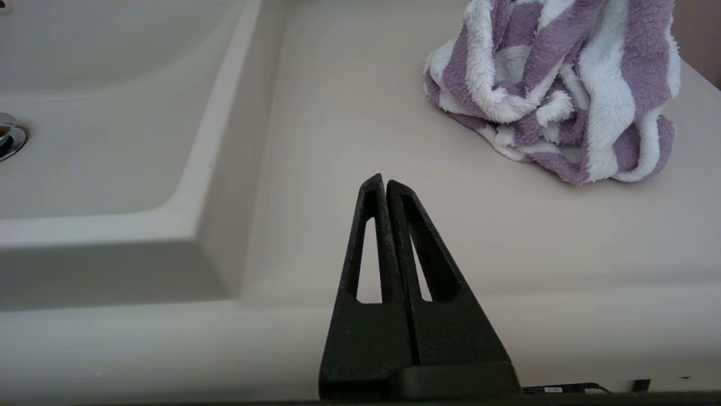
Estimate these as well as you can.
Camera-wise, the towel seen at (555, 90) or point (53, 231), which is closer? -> point (53, 231)
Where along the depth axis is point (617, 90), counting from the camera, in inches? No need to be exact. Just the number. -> 8
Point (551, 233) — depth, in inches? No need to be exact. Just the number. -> 8
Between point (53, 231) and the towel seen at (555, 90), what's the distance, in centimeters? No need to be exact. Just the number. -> 27
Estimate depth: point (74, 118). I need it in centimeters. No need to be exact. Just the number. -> 35
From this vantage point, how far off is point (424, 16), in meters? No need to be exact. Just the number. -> 0.38
